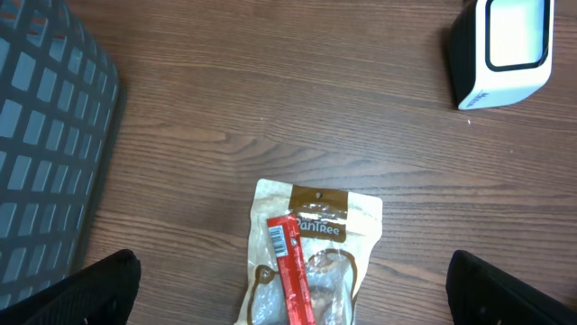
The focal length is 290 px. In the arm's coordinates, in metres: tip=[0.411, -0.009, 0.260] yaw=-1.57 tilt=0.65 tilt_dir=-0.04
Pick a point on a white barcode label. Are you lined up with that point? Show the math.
White barcode label: pixel (275, 230)
Going straight down, the gripper lands at: (281, 235)
Offset right in the image: about -0.007 m
Offset up in the image: about 0.005 m
Image right, in the arm's axes = (cos(yaw), sin(yaw)) = (cos(-1.57), sin(-1.57)) = (0.001, -1.000)
Image up, in the arm's axes = (-sin(yaw), cos(yaw)) = (1.000, 0.001)
Move = offset right * image right + offset up * image up = -0.007 * (0.001, -1.000) + 0.005 * (1.000, 0.001) = (0.005, 0.007) m
Goal = tip + move = (0.411, -0.009) + (0.005, 0.007) = (0.416, -0.002) m
Distance to move = sqrt(0.005^2 + 0.007^2) = 0.009 m
Lined up (within 0.02 m)? 0.009 < 0.02, so yes
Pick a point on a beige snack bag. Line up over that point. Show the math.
Beige snack bag: pixel (339, 215)
Going straight down, the gripper lands at: (281, 235)
Offset right in the image: about 0.068 m
Offset up in the image: about 0.023 m
Image right, in the arm's axes = (cos(yaw), sin(yaw)) = (cos(-1.57), sin(-1.57)) = (0.001, -1.000)
Image up, in the arm's axes = (-sin(yaw), cos(yaw)) = (1.000, 0.001)
Move = offset right * image right + offset up * image up = 0.068 * (0.001, -1.000) + 0.023 * (1.000, 0.001) = (0.023, -0.068) m
Goal = tip + move = (0.411, -0.009) + (0.023, -0.068) = (0.434, -0.077) m
Distance to move = sqrt(0.023^2 + (-0.068)^2) = 0.072 m
Lined up to begin with (within 0.02 m)? 0.072 >= 0.02, so no
